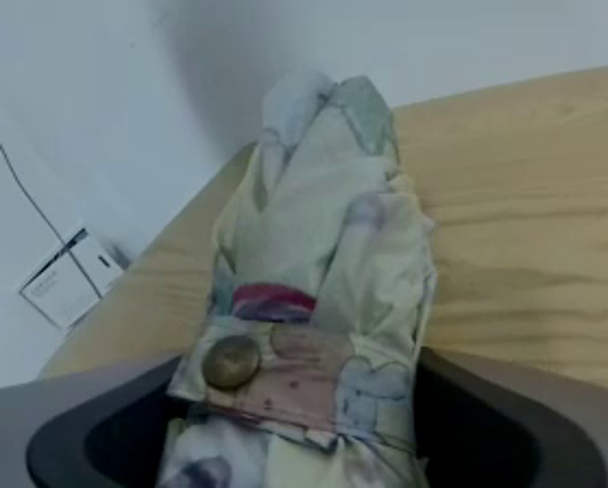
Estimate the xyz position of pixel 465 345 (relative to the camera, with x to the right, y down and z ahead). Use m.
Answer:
(0.076, 0.050, 0.147)

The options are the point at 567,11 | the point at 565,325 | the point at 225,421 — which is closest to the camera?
the point at 225,421

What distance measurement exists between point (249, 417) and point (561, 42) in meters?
0.381

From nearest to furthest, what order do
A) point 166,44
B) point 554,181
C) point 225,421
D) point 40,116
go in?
point 225,421, point 554,181, point 166,44, point 40,116

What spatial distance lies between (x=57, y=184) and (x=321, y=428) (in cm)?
121.8

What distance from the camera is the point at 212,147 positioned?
57.2 cm

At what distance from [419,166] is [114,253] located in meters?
1.147

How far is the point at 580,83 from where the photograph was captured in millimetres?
226

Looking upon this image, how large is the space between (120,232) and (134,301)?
893 millimetres

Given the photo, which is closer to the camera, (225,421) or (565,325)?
(225,421)

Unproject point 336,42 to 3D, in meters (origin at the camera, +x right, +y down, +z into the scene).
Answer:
(0.039, -0.233, 0.337)

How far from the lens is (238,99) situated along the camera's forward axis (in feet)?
1.523

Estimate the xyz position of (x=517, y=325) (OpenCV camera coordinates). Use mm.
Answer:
(99, 41, 139)

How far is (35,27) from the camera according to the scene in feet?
1.737

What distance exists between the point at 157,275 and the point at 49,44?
0.674 metres

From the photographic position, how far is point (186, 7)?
1.232ft

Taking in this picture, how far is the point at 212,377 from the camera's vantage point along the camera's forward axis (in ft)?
0.270

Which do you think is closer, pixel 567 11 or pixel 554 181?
pixel 554 181

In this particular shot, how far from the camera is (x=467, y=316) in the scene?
0.512 ft

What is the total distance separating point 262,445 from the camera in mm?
77

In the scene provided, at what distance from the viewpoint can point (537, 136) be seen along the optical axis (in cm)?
21.4

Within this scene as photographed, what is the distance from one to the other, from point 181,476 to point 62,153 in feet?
3.783

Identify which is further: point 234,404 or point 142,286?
point 142,286
